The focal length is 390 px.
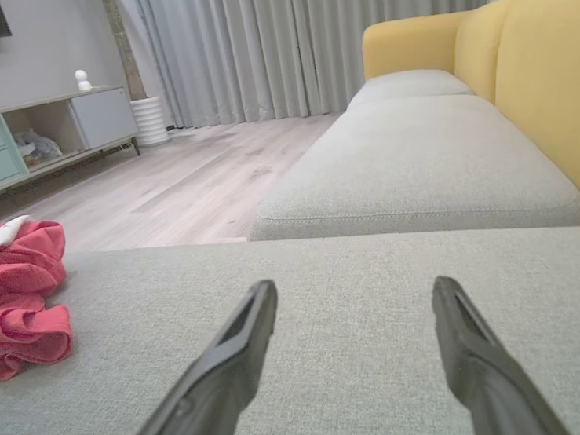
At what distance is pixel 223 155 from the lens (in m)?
2.708

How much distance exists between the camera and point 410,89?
5.836 feet

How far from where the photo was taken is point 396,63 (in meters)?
2.622

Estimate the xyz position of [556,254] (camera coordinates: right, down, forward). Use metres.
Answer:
(0.247, 0.033, 0.326)

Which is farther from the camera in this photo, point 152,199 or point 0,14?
point 0,14

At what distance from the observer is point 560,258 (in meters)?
0.316

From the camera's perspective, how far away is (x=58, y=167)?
2.543 metres

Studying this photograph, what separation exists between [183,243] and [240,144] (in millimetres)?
1623

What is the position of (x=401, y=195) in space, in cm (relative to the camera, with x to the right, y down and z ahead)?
(17.6, -3.6, 60.1)

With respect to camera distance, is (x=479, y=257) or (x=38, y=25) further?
(x=38, y=25)

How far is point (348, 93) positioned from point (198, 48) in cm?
140.2

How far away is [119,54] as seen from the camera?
10.757 feet

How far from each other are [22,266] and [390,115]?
3.177 feet

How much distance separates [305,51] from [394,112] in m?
2.642

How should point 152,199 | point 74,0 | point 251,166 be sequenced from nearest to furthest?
point 152,199 → point 251,166 → point 74,0

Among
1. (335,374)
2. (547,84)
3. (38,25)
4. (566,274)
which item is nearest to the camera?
(335,374)

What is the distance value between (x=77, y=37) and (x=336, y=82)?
198.1 centimetres

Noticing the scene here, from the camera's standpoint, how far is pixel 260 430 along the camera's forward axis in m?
0.212

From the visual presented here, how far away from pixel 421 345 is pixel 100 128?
9.561ft

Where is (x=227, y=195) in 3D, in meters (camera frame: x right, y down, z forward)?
(-0.285, -0.097, 1.910)

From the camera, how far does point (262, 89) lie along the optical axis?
12.385ft

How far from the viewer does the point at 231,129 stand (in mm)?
3632

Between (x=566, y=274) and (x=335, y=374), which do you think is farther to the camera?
(x=566, y=274)
